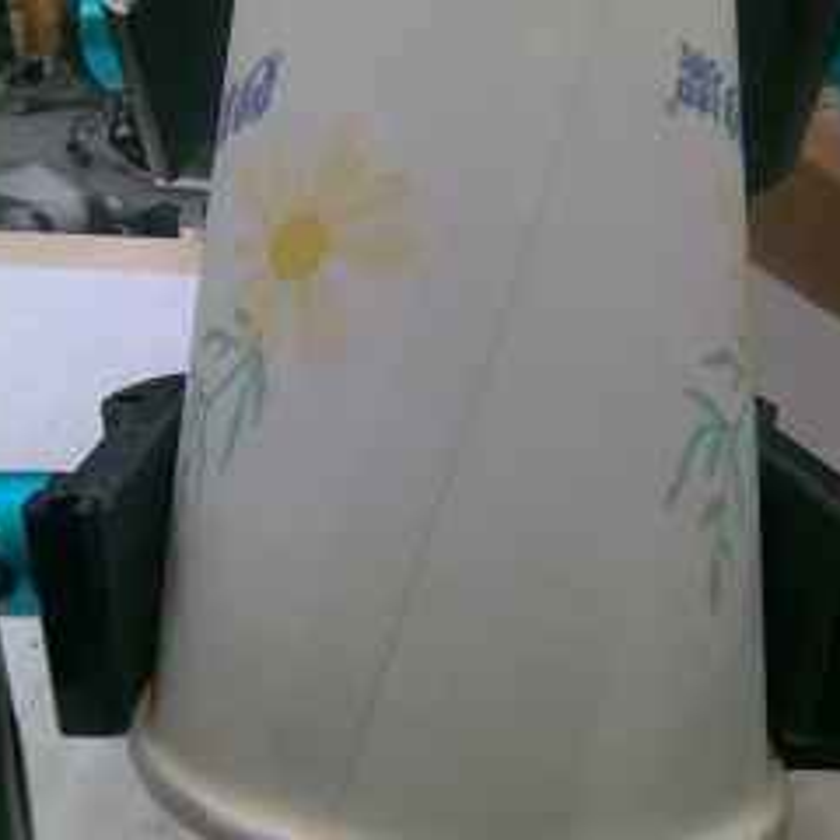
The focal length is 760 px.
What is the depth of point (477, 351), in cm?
6.5
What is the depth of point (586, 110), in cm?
6.5
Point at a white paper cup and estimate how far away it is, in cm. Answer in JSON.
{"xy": [460, 456], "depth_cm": 6.5}
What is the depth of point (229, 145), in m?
0.077
